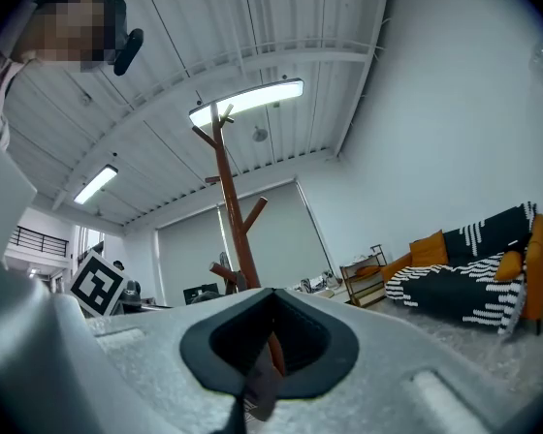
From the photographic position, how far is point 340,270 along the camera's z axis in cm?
211.6

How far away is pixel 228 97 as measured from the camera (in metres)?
1.11

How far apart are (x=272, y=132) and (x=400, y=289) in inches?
105.12

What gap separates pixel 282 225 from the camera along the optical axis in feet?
8.84

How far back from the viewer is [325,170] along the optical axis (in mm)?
2697

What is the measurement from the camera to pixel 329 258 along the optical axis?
2.31 meters

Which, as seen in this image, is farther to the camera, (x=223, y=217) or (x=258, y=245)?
(x=223, y=217)

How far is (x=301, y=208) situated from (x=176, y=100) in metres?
2.49

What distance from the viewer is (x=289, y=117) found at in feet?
6.20

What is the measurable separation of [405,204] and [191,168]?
3.25 metres

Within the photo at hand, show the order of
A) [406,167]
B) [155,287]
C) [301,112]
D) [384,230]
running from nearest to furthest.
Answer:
1. [406,167]
2. [301,112]
3. [384,230]
4. [155,287]

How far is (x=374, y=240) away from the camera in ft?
7.10

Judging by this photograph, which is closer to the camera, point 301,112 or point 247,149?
point 301,112

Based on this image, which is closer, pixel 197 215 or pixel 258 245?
pixel 258 245

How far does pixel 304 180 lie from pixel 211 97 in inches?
78.99

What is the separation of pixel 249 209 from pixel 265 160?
39.19 inches

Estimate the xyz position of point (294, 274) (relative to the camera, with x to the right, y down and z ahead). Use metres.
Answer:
(0.386, 0.992, 2.394)

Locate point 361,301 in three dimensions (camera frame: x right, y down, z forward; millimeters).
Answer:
(1252, 1197, 1682)

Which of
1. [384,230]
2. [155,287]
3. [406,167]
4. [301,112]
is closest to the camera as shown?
[406,167]

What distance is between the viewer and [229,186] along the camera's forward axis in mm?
363

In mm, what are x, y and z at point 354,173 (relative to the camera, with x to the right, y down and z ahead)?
(1546, -817, 2461)

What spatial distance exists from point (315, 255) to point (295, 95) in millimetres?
2336

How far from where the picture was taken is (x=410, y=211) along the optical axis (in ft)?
4.76
